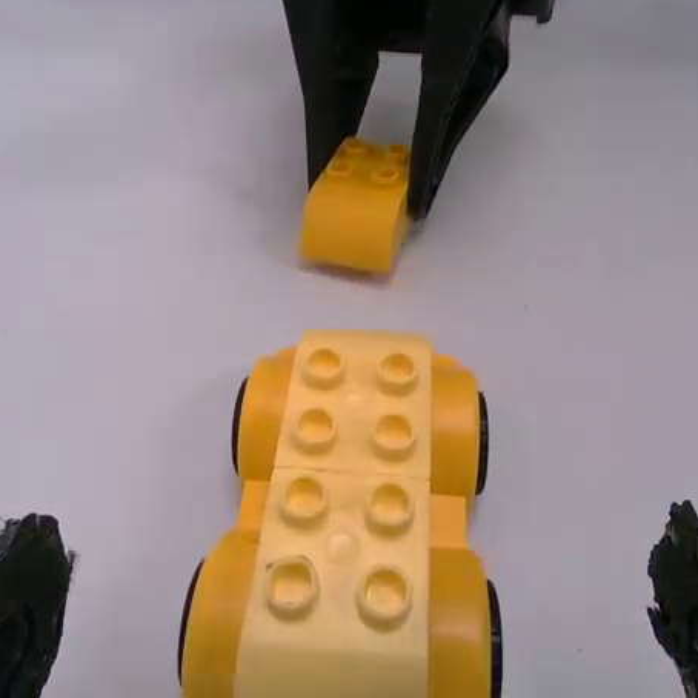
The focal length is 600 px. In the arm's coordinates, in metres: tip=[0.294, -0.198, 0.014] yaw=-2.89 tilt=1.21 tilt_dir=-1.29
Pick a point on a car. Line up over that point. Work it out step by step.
Car: pixel (349, 491)
Where the gripper would land: (362, 585)
Gap right in the picture ≈ -0.003 m
Gap up in the picture ≈ 0.018 m
Picture right, in the arm's axes = (cos(yaw), sin(yaw)) = (cos(-2.89), sin(-2.89)) = (-0.969, -0.249)
Picture up, in the arm's axes = (-sin(yaw), cos(yaw)) = (0.249, -0.969)
Move = gap right * picture right + gap up * picture up = -0.003 * (-0.969, -0.249) + 0.018 * (0.249, -0.969) = (0.007, -0.017) m
Goal = tip + move = (0.294, -0.198) + (0.007, -0.017) = (0.301, -0.215) m
Distance to move = sqrt(0.007^2 + (-0.017)^2) = 0.018 m
Lined up to begin with (within 0.02 m)? 0.018 < 0.02, so yes
